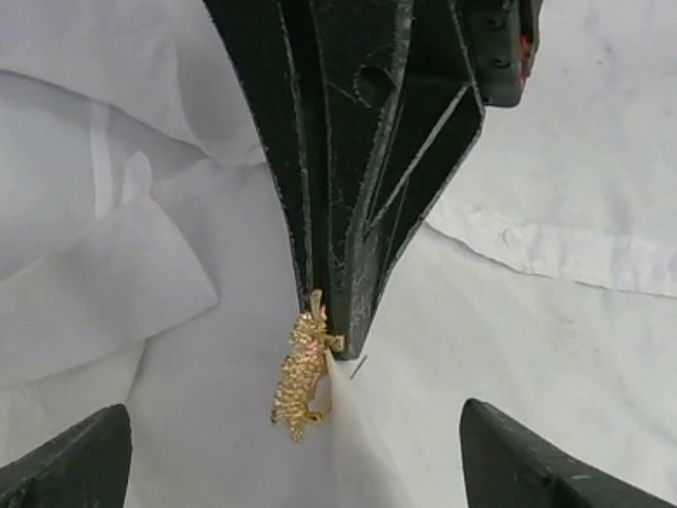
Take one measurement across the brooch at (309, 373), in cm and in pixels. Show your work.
Physical size ≈ 3.4 cm
Endpoints: (291, 438), (327, 315)
Size in pixels = √((327 − 291)² + (438 − 315)²) = 128 px
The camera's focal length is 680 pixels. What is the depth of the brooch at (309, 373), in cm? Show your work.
Distance = focal length × physical size ÷ size in pixels = 680 × 3.4 ÷ 128 = 18.1 cm
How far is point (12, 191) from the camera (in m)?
0.306
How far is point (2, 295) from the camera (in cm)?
24.7
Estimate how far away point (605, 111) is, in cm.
35.0
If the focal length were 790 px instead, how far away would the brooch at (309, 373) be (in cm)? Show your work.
Distance = focal length × physical size ÷ size in pixels = 790 × 3.4 ÷ 128 = 21.0 cm
